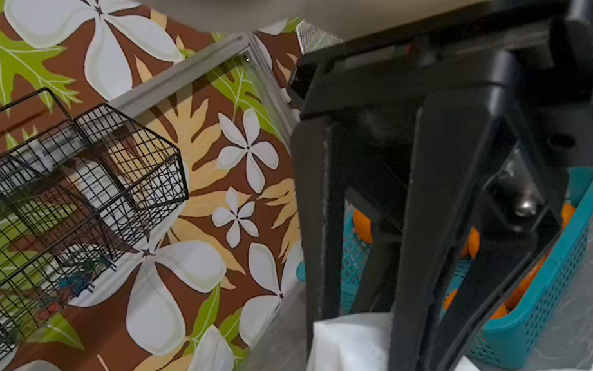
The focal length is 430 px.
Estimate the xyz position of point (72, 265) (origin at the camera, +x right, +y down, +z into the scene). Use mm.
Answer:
(-264, 94, 558)

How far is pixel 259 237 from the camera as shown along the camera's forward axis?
81.6 cm

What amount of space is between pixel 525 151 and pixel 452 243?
0.033m

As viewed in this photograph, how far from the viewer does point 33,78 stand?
1.958 feet

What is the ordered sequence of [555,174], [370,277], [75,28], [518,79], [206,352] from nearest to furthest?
[518,79] → [555,174] → [370,277] → [206,352] → [75,28]

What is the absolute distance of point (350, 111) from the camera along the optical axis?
0.437 feet

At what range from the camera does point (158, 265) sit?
0.662m

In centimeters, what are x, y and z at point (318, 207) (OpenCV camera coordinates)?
(0.7, 0.7, 13.1)

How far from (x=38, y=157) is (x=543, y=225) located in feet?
1.834

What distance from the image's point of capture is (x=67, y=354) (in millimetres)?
553

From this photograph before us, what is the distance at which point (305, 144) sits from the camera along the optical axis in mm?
142

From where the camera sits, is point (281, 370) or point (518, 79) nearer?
point (518, 79)

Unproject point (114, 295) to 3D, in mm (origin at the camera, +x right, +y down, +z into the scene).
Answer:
(-239, 143, 608)

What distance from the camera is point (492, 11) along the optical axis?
11.0cm

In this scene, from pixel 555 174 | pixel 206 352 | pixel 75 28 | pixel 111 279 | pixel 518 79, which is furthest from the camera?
pixel 75 28

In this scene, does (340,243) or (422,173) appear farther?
(340,243)

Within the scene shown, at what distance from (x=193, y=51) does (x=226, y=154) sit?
164mm

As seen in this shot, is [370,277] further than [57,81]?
No

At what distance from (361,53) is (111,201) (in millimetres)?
534

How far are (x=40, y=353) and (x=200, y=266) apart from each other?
0.786 ft

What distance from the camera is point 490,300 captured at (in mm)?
122

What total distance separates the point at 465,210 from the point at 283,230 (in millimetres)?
773

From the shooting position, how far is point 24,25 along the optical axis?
1.984 ft
